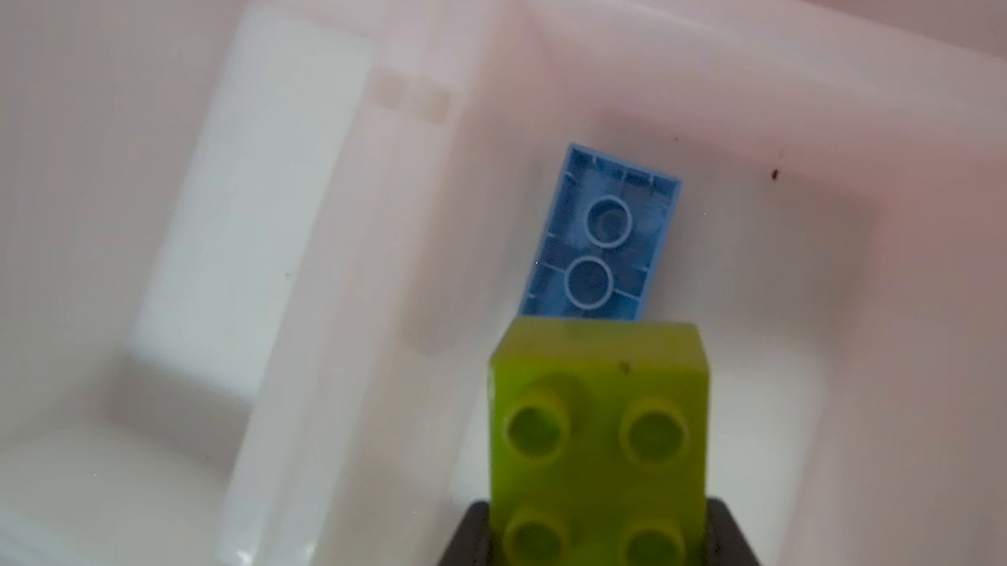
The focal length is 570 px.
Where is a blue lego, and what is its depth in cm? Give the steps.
Pixel: (612, 199)
Opposite edges: (544, 228), (655, 262)
Span in pixels = √((655 - 544)² + (262 - 228)²) = 116 px
Actual span ≈ 3.1 cm
Distance from the camera = focal length × actual span / span in pixels = 570 × 3.1 / 116 = 15.2 cm
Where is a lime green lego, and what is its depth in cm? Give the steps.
Pixel: (595, 386)
Opposite edges: (491, 518), (705, 518)
Span in pixels = 705 - 491 = 214 px
Actual span ≈ 3.0 cm
Distance from the camera = focal length × actual span / span in pixels = 570 × 3.0 / 214 = 8.0 cm
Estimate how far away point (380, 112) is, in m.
0.106
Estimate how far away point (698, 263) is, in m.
0.170
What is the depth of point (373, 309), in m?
0.103
